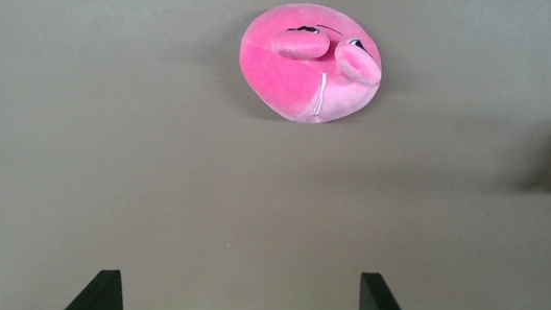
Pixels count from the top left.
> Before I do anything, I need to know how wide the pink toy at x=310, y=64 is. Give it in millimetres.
173mm
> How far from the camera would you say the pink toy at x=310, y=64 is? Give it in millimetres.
461mm
